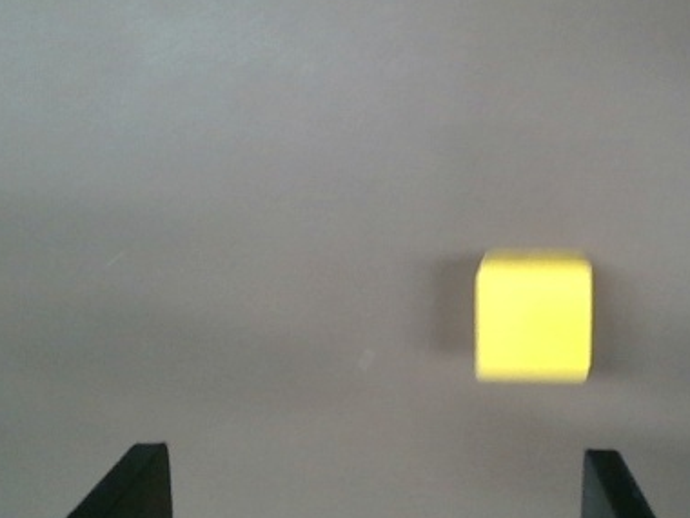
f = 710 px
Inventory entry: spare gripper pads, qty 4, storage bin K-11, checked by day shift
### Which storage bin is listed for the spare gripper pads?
K-11

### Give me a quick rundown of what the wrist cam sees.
A bright yellow block sits on a plain grey surface, right of center. Two dark gripper fingers poke in at the bottom left and bottom right. The rest of the surface looks empty.

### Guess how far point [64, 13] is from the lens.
About 39.3 cm from the camera.

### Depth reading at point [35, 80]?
The depth is 40.2 cm.

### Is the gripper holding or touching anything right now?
No, nothing

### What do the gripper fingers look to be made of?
Maybe black plastic or rubber

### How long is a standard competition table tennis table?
A standard table tennis table is 2.74 m long.

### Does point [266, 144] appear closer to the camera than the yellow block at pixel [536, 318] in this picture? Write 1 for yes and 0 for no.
0

